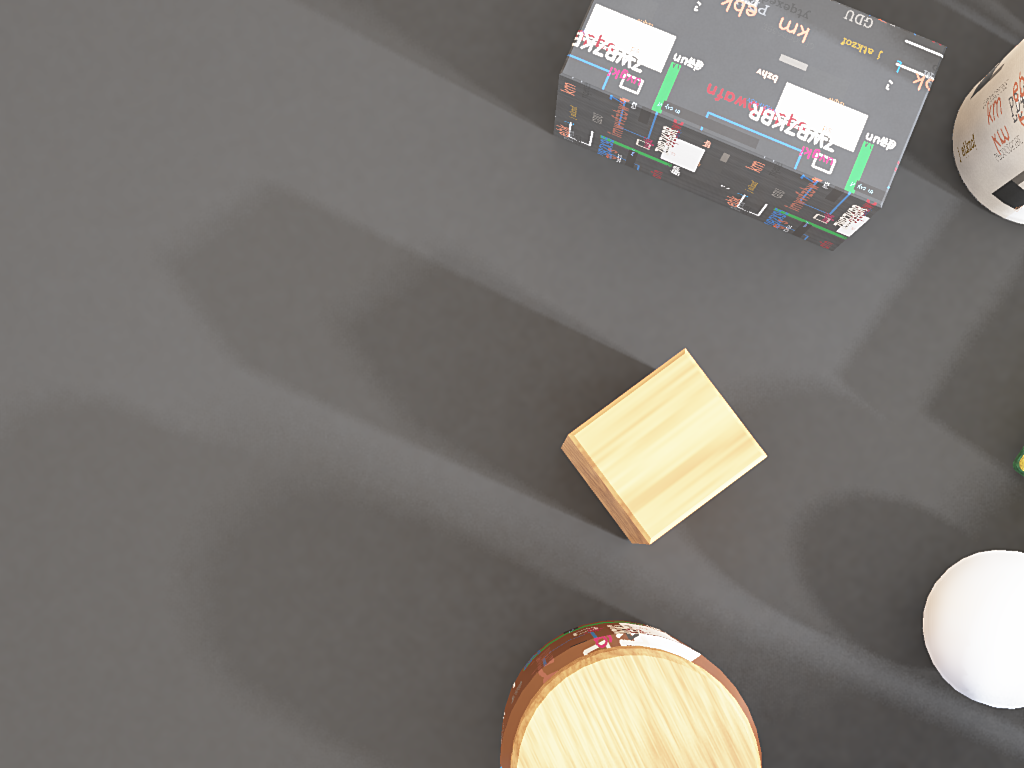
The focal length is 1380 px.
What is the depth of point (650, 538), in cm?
46.2
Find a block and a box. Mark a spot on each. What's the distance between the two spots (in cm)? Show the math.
Block: at (662, 449), depth ≈ 46.5 cm
Box: at (751, 103), depth ≈ 47.7 cm
Offset across the image ≈ 12.3 cm
Depth offset = 47.7 - 46.5 = 1.2 cm
Straight-line distance = √(offset across the image² + depth offset²) = √(12.3² + 1.2²) = 12.4 cm
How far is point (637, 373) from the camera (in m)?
0.542
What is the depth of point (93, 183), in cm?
55.1
